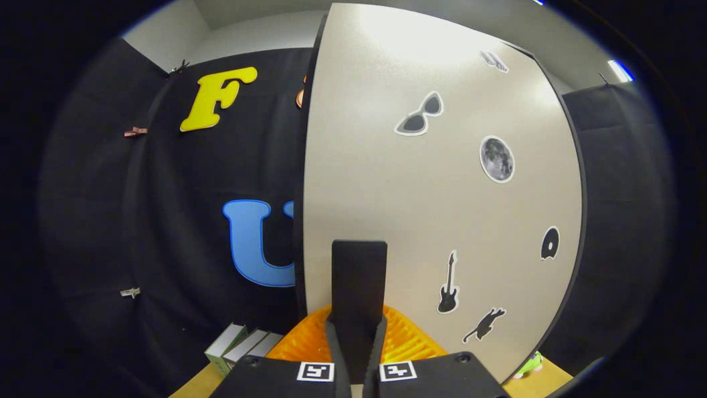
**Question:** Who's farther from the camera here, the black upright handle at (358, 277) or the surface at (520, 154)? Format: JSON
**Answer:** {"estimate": "surface at (520, 154)"}

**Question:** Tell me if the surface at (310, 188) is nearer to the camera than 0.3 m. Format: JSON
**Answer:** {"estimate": true}

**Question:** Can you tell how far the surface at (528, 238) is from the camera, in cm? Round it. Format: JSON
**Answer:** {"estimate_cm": 16}

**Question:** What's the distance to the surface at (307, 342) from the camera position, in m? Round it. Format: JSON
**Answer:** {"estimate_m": 0.09}

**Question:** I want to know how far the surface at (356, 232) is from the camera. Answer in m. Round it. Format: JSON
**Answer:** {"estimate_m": 0.16}

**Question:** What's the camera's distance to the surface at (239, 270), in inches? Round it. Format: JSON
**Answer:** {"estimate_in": 22}

